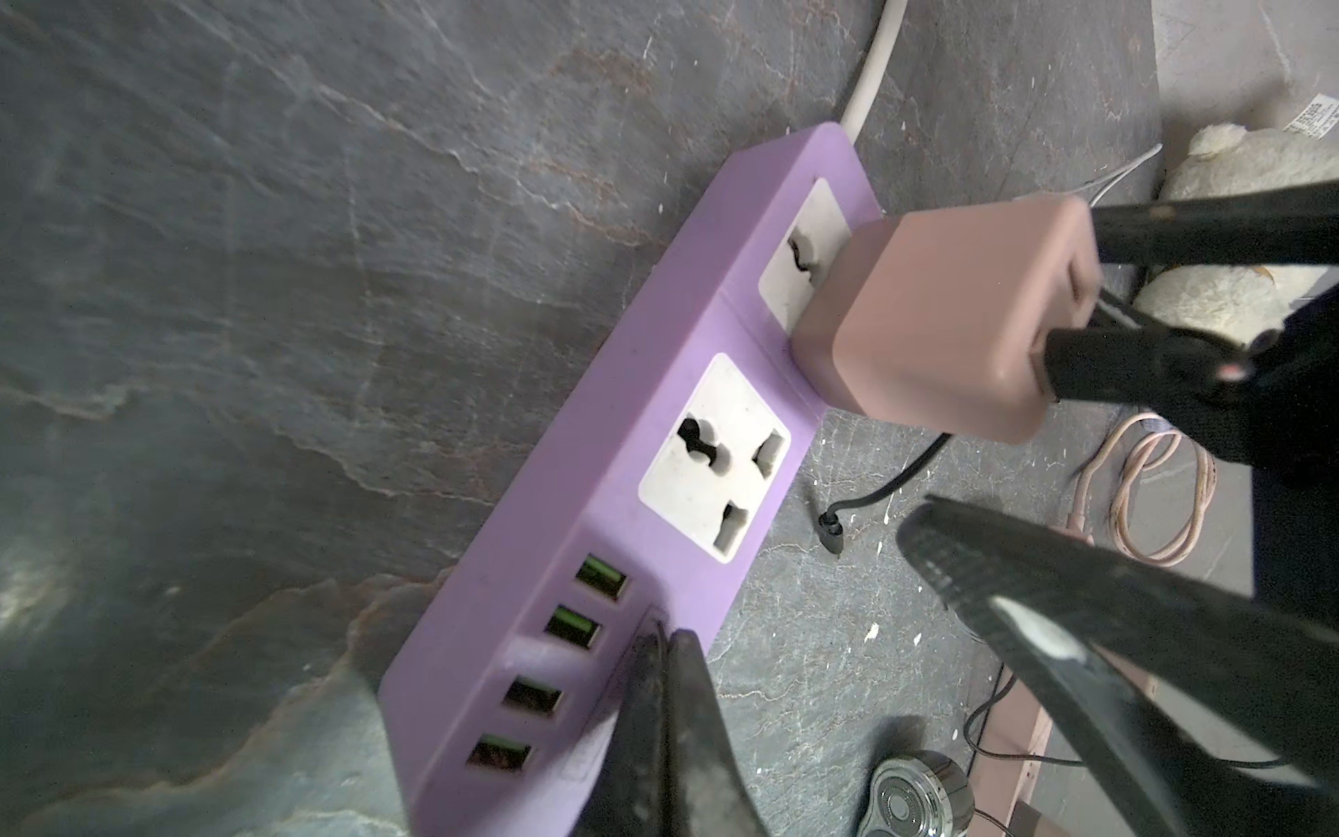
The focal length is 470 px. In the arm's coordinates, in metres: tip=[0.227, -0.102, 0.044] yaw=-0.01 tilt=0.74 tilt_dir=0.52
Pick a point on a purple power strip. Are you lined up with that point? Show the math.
Purple power strip: at (569, 513)
Going straight down, the gripper lands at: (588, 596)
Gap right in the picture ≈ -0.018 m
Gap up in the picture ≈ 0.033 m
Picture right, in the arm's axes = (cos(yaw), sin(yaw)) = (cos(-0.01), sin(-0.01)) = (1.000, -0.010)
Picture up, in the arm's axes = (-sin(yaw), cos(yaw)) = (0.010, 1.000)
Move = gap right × picture right + gap up × picture up = -0.018 × (1.000, -0.010) + 0.033 × (0.010, 1.000) = (-0.018, 0.033) m
Target = tip + move = (0.227, -0.102) + (-0.018, 0.033) = (0.209, -0.069) m
Length of the move = √((-0.018)² + 0.033²) = 0.038 m
Lined up (within 0.02 m)? 0.038 ≥ 0.02, so no
